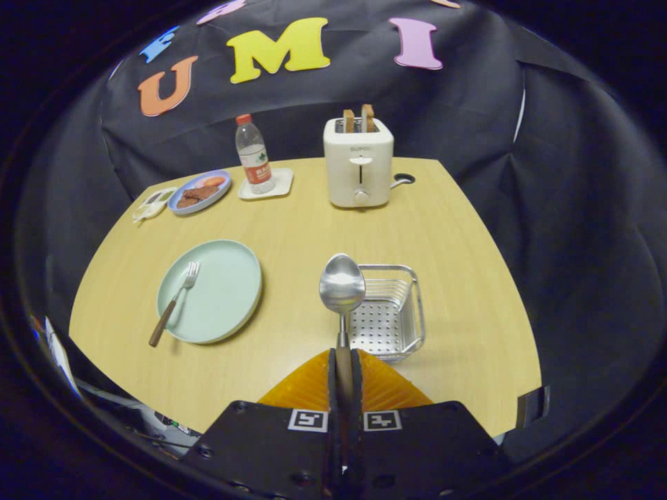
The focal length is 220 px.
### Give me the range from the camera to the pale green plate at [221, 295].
Its depth is about 12.7 in.

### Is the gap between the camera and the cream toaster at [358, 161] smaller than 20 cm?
nope

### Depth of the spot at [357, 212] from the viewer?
I'd estimate 17.7 in.

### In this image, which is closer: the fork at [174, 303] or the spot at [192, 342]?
The spot at [192, 342], by the look of it.

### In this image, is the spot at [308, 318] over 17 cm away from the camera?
yep

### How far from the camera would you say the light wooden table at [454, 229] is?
The camera is 15.5 in from the light wooden table at [454, 229].

